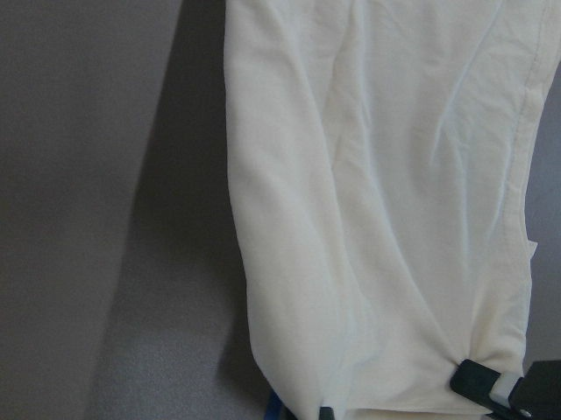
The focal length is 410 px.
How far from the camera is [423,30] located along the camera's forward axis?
0.263 m

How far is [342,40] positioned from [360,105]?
0.037 meters

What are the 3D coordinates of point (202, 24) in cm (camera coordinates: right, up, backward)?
(-3.7, 8.9, -19.4)

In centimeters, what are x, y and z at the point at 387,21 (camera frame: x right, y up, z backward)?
(6.5, 11.6, -24.8)

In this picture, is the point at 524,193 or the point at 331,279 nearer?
the point at 331,279

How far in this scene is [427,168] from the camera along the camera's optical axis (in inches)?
10.62

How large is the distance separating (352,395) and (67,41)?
221mm

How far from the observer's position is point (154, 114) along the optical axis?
0.615 ft

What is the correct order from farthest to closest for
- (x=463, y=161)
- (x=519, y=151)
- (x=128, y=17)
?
(x=519, y=151), (x=463, y=161), (x=128, y=17)

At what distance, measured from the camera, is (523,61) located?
0.319 metres

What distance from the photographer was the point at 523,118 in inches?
12.61

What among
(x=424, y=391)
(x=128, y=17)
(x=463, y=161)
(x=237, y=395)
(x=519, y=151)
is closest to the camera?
(x=128, y=17)

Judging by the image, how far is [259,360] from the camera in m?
0.152

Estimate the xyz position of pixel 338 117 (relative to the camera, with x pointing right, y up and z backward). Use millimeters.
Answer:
(32, 53, -229)

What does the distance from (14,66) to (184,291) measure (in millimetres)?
121

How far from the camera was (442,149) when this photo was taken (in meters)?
0.276

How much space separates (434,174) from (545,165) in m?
0.164

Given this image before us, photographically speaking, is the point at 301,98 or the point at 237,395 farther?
the point at 237,395

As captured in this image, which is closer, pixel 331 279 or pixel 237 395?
pixel 331 279

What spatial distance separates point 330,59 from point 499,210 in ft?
0.598

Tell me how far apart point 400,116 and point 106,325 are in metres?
0.204

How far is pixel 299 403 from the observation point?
14.7cm

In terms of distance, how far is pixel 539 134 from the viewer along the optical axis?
1.163ft
